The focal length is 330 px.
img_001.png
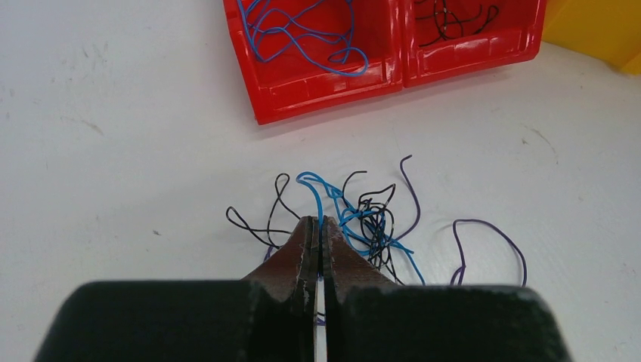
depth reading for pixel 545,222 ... 9.6 inches
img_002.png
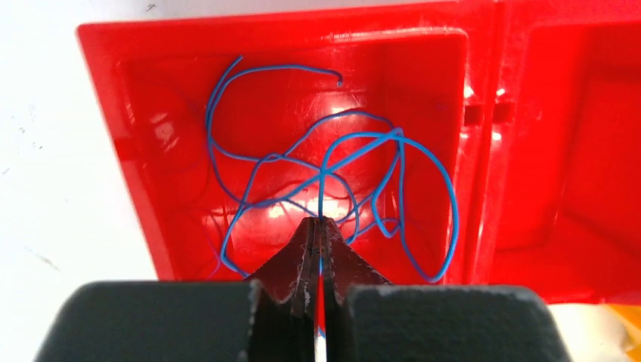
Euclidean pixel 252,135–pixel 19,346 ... 8.8 inches
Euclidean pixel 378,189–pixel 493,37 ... 4.3 inches
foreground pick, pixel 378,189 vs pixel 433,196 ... pixel 433,196
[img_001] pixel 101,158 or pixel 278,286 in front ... pixel 278,286
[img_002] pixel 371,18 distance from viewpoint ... 3.8 inches
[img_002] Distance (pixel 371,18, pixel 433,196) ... 3.0 inches
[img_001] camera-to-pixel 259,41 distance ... 12.4 inches
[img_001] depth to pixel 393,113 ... 11.2 inches
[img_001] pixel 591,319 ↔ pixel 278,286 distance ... 10.0 inches
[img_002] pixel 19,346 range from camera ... 8.8 inches
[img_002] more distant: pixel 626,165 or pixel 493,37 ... pixel 626,165
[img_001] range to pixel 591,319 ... 8.6 inches
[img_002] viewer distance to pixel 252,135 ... 7.1 inches
